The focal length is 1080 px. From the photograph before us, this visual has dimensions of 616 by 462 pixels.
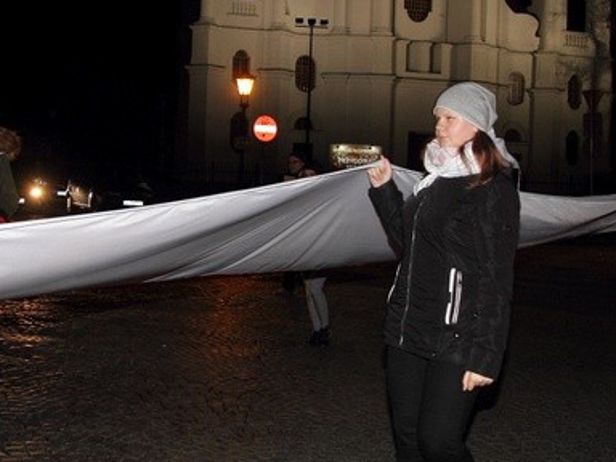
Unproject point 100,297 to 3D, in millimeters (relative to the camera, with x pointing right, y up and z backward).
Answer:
(-2637, -846, -13543)

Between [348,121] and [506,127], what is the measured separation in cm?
947

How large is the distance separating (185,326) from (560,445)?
5.29 m

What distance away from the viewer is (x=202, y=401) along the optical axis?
798 cm

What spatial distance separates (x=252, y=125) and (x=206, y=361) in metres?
44.5

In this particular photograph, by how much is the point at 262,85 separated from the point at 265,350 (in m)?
45.0

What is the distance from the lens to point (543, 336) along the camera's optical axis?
39.2ft

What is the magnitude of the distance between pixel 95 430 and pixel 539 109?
56.2 metres

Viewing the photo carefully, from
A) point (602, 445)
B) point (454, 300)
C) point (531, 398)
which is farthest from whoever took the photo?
point (531, 398)

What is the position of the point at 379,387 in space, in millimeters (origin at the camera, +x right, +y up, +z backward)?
(574, -1266, -8814)

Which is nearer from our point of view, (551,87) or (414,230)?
(414,230)

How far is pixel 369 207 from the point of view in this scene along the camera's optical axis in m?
7.34

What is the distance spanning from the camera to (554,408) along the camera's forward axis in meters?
8.30

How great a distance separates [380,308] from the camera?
1376cm

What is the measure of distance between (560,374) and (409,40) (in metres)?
49.0

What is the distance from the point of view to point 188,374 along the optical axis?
8960 mm

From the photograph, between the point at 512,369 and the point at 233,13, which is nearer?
the point at 512,369

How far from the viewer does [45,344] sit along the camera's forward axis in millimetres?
10190

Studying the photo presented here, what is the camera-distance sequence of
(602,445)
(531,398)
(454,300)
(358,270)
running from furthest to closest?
(358,270)
(531,398)
(602,445)
(454,300)

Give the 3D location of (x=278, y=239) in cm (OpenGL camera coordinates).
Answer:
(-19, -6, -691)

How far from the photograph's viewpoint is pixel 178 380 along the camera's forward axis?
28.5ft

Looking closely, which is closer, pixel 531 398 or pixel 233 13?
pixel 531 398

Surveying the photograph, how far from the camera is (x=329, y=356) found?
10126 mm
